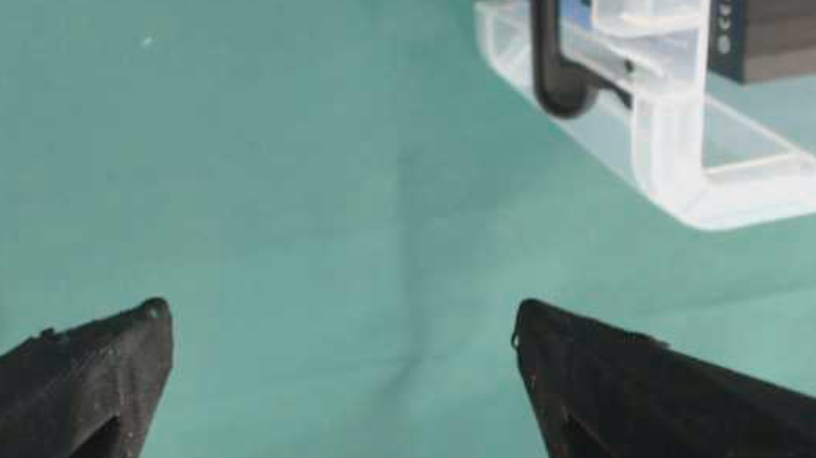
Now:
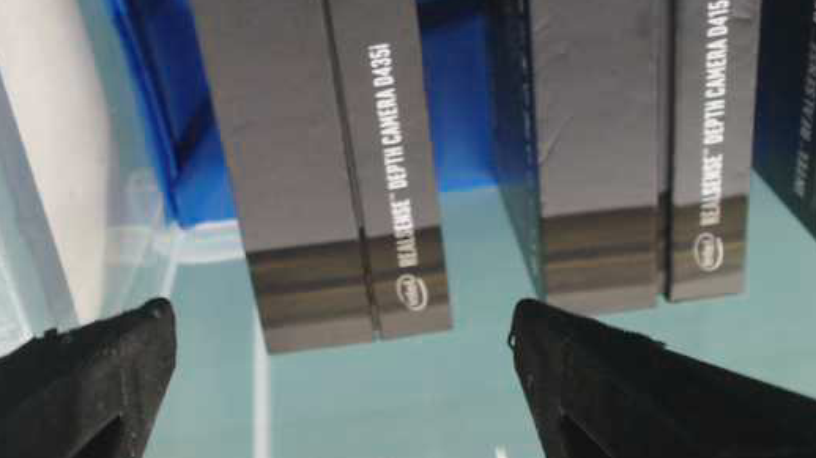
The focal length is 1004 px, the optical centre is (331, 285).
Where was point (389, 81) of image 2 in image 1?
out of view
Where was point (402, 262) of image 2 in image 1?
out of view
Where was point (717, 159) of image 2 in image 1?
out of view
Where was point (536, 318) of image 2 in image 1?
on the gripper
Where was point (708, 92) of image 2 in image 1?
out of view
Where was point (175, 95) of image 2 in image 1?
out of view
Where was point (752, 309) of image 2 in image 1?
out of view
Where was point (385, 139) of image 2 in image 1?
out of view
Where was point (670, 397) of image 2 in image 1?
on the gripper
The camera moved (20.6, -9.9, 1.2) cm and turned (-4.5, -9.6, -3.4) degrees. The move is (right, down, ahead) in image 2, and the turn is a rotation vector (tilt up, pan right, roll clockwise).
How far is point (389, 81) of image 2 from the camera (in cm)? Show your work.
Same point in image 1: out of view, so can't triangulate
Estimated depth: about 24.0 cm
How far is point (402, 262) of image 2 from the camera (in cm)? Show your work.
Same point in image 1: out of view, so can't triangulate
Estimated depth: about 26.5 cm
